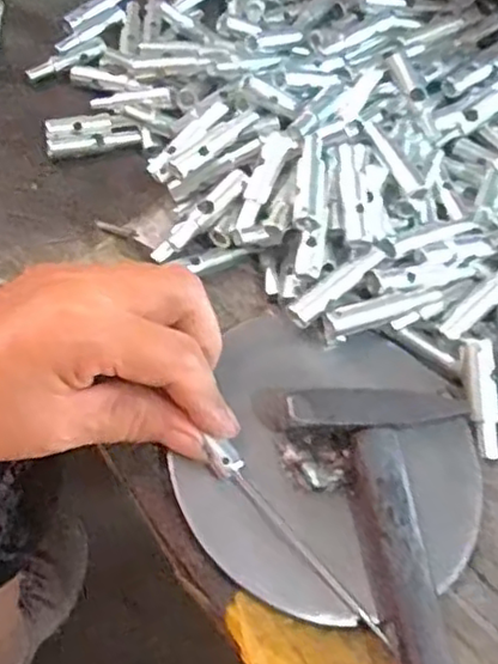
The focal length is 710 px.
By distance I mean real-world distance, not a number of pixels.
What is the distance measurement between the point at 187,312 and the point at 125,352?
35 millimetres

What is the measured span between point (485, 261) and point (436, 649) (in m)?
0.167

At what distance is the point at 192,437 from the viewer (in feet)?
0.968

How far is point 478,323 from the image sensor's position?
1.184 feet

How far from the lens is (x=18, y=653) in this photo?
67.5cm

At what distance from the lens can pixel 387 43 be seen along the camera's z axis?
0.410m

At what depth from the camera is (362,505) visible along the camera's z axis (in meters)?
0.307

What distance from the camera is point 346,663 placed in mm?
294

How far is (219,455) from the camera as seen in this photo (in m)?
0.297

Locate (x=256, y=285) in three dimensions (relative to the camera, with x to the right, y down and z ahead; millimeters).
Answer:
(2, -24, 357)

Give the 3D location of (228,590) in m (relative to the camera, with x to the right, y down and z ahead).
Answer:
(-0.011, 0.100, 0.298)

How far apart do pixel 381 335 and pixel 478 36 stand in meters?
0.209

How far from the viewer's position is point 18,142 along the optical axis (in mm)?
364

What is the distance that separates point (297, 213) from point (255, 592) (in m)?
0.157

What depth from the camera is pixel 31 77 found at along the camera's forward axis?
0.380 metres

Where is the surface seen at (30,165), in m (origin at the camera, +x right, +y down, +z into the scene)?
(-0.117, -0.090, 0.360)

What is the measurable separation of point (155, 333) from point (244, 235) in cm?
8.7
